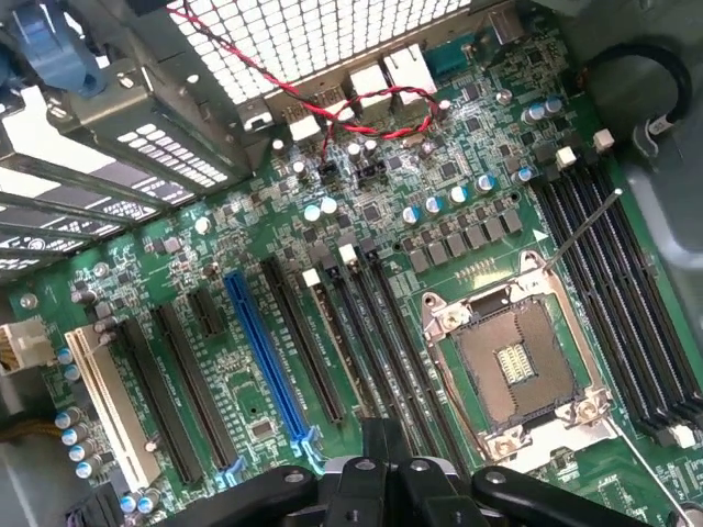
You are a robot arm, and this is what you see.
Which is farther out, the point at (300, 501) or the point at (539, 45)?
Of the point at (300, 501) and the point at (539, 45), the more distant from the viewpoint is the point at (539, 45).
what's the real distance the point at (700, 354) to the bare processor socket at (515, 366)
The 3D distance between the point at (700, 354) and the bare processor socket at (515, 366) comes to 9.7 centimetres.
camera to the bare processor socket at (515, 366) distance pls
The camera is separated from the bare processor socket at (515, 366) by 22.6 centimetres.
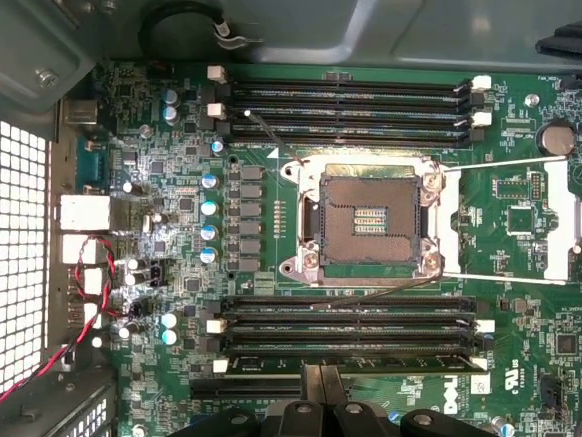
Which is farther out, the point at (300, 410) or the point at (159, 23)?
Of the point at (300, 410) and the point at (159, 23), the more distant from the viewpoint is the point at (159, 23).
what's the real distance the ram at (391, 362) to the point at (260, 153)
The 3D distance between the ram at (391, 362) and the point at (260, 153) comes to 13.8 centimetres.
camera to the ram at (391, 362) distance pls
The camera is separated from the ram at (391, 362) by 21.0 centimetres.
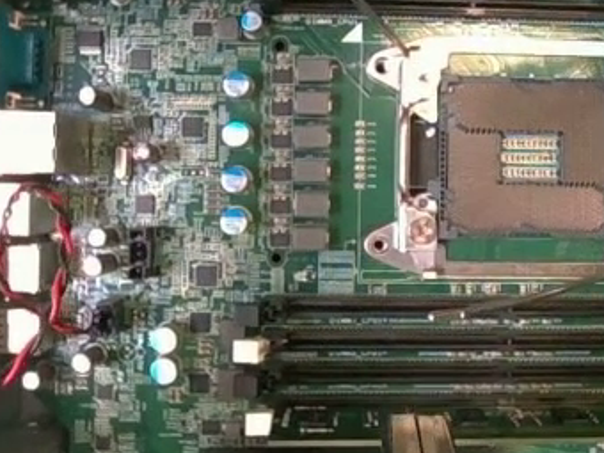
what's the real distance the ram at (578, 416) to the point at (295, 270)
The 3D distance between the ram at (578, 416) and the point at (295, 270) comes to 9.6 centimetres.
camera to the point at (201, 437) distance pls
The camera is separated from the point at (201, 437) by 22.8 centimetres.
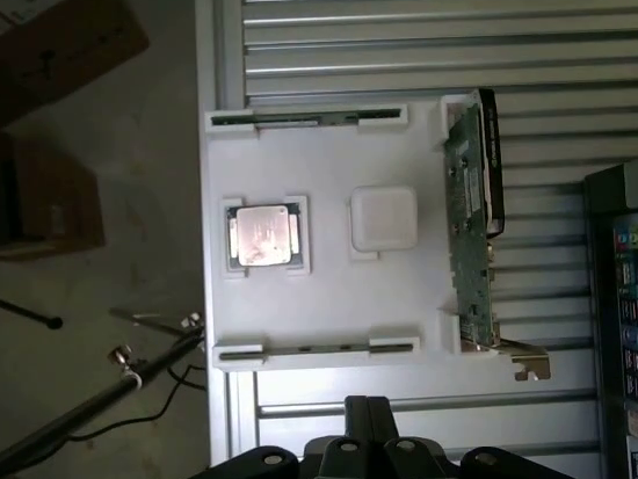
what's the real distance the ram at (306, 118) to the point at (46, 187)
The 3D distance between the ram at (306, 118) and the point at (46, 187) comes to 88.1 centimetres.
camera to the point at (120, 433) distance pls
The camera is separated from the point at (120, 433) by 120.3 centimetres.
